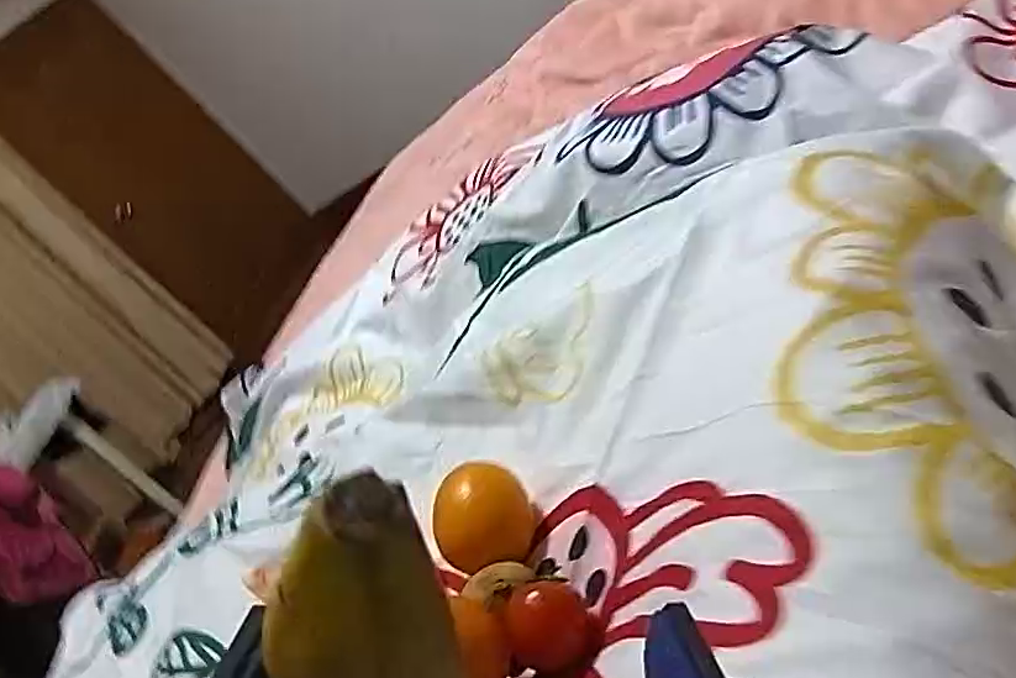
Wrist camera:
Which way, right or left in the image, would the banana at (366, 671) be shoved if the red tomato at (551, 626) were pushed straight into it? left
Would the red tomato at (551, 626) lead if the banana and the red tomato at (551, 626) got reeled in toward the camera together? no
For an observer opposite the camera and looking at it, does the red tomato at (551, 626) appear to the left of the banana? yes
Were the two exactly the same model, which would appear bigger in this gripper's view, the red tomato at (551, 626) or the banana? the banana
